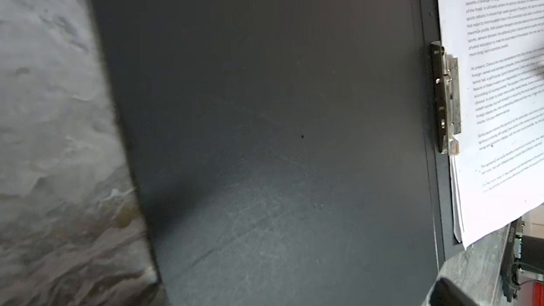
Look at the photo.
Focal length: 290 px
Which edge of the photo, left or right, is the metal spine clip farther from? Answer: Left.
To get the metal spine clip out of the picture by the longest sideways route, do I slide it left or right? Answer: Left.
